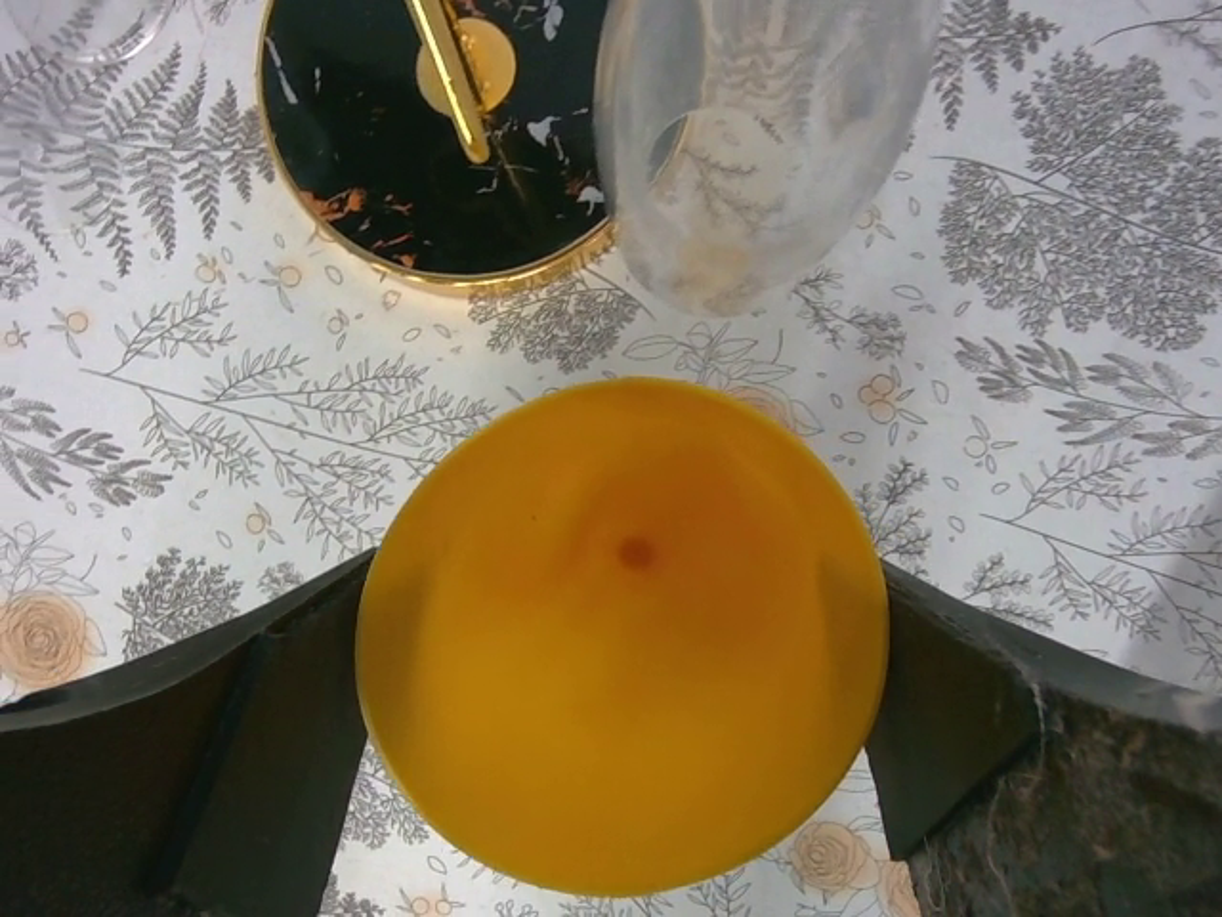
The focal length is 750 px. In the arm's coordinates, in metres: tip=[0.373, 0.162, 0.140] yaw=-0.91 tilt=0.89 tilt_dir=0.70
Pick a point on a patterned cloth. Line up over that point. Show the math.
Patterned cloth: at (231, 396)
Going straight down, the gripper lands at: (614, 560)
Gap right in the picture ≈ -0.157 m
Gap up in the picture ≈ 0.049 m
Picture right, in the arm's axes = (cos(yaw), sin(yaw)) = (cos(-0.91), sin(-0.91)) = (0.614, -0.790)
Picture up, in the arm's axes = (-sin(yaw), cos(yaw)) = (0.790, 0.614)
Move = gap right × picture right + gap up × picture up = -0.157 × (0.614, -0.790) + 0.049 × (0.790, 0.614) = (-0.058, 0.154) m
Goal = tip + move = (0.373, 0.162) + (-0.058, 0.154) = (0.315, 0.316) m
Distance to move = √((-0.058)² + 0.154²) = 0.165 m
Lined up to begin with (within 0.02 m)? 0.165 ≥ 0.02, so no
